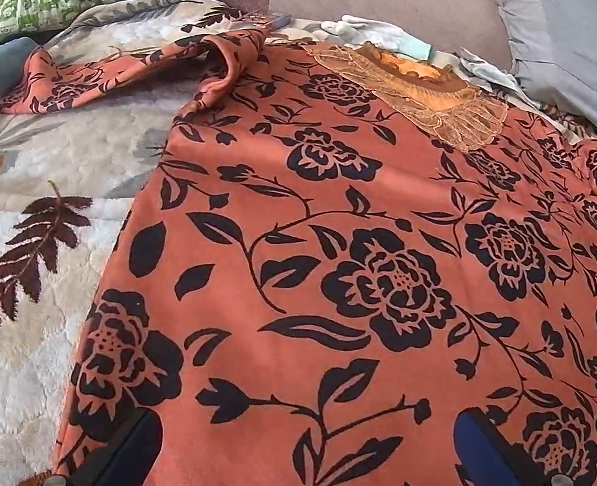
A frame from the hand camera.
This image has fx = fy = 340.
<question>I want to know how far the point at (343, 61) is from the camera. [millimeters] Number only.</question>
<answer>373</answer>
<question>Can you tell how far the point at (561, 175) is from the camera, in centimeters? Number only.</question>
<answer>33.6</answer>
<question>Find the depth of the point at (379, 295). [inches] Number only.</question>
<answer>6.7</answer>
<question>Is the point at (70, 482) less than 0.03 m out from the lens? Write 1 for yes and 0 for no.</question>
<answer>0</answer>
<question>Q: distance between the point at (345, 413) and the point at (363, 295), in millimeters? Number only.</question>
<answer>61</answer>
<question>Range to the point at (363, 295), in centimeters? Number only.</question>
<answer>17.0</answer>
